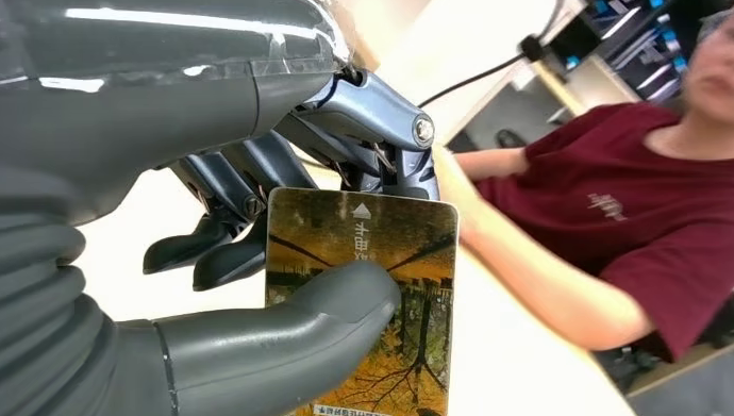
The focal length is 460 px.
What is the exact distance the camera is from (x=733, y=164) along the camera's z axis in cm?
59.1

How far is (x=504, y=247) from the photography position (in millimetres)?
499

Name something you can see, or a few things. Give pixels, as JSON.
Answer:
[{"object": "card", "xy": [417, 343]}]

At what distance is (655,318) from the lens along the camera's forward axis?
520mm

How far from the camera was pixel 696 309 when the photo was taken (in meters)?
0.526
